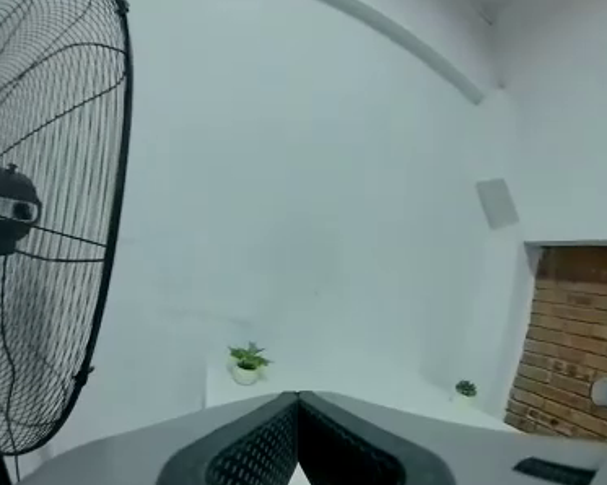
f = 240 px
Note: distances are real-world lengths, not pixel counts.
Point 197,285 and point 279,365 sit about 309 millimeters from each other.
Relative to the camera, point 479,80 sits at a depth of 1000 millimeters.
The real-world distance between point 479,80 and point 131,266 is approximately 1631 millimeters.
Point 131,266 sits 501 millimeters from the camera.
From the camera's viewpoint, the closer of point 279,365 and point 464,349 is point 279,365.
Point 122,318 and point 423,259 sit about 939 millimeters from each other.
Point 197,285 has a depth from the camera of 558 millimeters.
